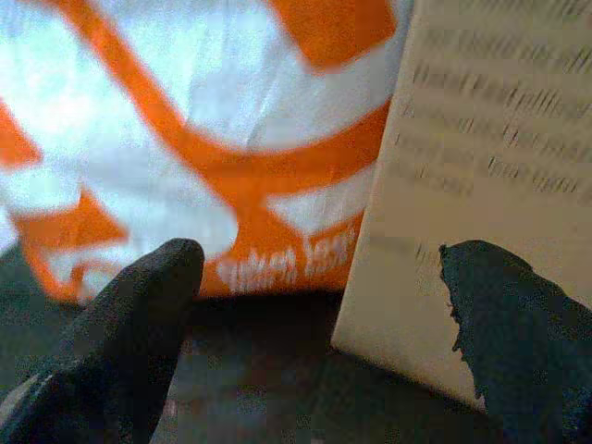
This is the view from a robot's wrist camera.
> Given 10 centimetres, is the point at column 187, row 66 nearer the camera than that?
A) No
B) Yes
A
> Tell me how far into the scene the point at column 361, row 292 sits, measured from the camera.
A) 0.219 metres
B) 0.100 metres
A
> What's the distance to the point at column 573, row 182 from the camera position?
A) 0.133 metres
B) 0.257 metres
A
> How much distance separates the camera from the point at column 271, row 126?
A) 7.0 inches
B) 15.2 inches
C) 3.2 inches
A
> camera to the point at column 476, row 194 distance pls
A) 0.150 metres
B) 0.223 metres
A
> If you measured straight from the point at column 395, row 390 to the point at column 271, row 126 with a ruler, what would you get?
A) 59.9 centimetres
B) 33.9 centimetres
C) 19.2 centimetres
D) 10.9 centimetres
C
